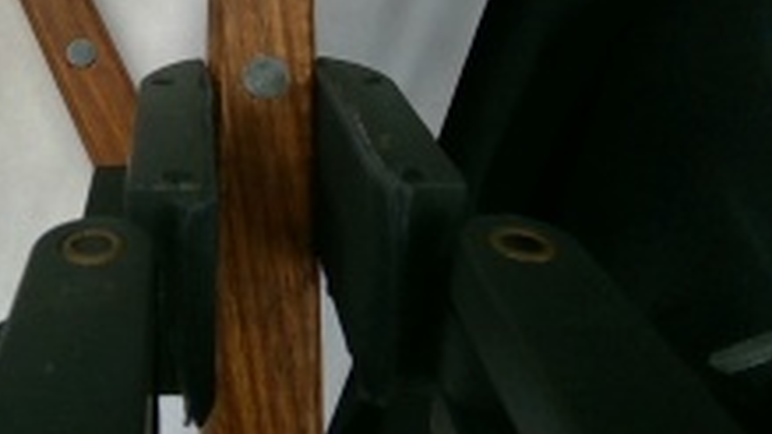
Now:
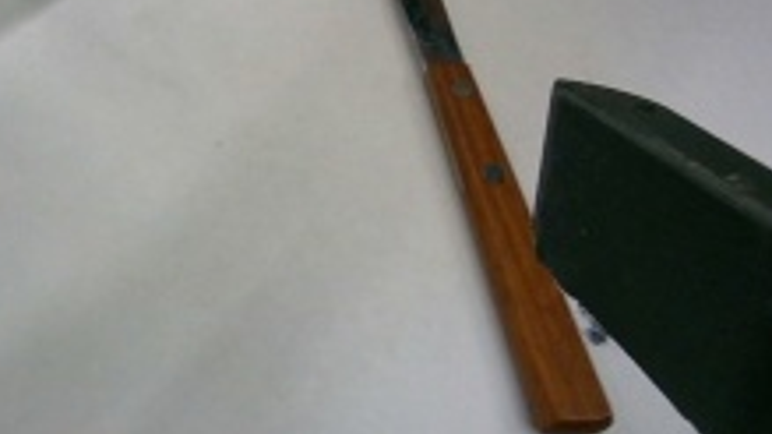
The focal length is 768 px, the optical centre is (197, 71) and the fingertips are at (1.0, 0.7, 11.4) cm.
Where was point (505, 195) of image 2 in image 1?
[98, 78]
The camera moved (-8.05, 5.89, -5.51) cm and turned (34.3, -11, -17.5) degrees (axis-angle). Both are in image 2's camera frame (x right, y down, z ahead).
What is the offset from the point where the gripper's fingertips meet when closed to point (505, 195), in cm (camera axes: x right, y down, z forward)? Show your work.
In image 1: (98, 78)
Lens distortion: small
Without the rotation = (98, 78) rotated by (-34.3, 11, 17.5) degrees = (165, 581)
Disparity in y = 581 − 195 = 386 px
Pixels from centre = 581 − 71 = 510 px
Depth = (focal length × move down − pixels from centre × move ahead) ÷ disparity = (768 × 5.89 − 510 × (-5.51)) ÷ 386 = (4523.52 − (-2810.1)) ÷ 386 = 7333.62 ÷ 386 = 19.0 cm
Right of the camera = (x − centre x) × depth ÷ focal length = (505 − 197) × 19.0 ÷ 768 = 7.6 cm
Down from the camera = (y − centre y) × depth ÷ focal length = (195 − 71) × 19.0 ÷ 768 = 3.1 cm
From the fingertips = (right, down, depth) − fingertips = (7.6, 3.1, 19.0) − (1.0, 0.7, 11.4) = (6.6, 2.4, 7.6) cm
Between the fingers? no
